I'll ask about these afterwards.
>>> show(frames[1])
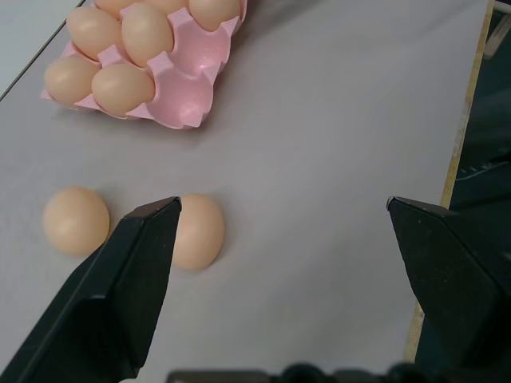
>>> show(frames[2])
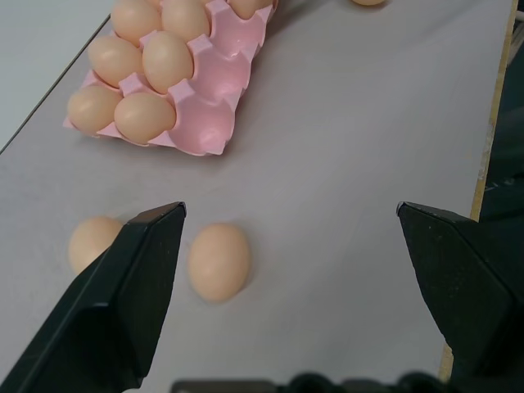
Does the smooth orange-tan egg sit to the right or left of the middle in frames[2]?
Left

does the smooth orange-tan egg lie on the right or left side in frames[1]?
Left

